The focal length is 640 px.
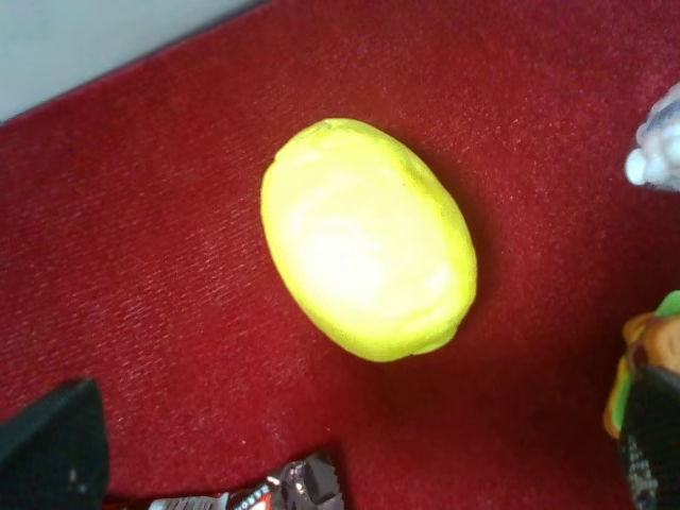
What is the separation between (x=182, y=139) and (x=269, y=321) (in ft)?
0.25

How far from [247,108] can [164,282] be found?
0.240 feet

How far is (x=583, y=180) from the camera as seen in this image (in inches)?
9.69

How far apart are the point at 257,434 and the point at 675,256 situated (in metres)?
0.16

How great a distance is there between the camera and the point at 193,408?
0.731 feet

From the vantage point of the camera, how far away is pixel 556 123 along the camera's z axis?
9.88 inches

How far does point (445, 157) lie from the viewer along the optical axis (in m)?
0.25

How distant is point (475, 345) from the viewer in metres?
0.23

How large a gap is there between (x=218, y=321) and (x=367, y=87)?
10.6cm

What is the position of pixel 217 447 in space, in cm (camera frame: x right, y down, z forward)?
(-4.1, 6.7, 22.0)

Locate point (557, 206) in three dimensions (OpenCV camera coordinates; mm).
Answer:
(82, -16, 243)

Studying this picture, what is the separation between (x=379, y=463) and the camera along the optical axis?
0.22 m

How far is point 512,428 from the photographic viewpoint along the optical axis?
0.734ft

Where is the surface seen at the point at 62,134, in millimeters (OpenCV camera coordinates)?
(-104, -43, 245)

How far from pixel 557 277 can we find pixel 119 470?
0.17 m

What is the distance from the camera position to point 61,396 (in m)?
0.10

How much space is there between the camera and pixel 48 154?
24.3cm

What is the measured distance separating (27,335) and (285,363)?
0.296ft
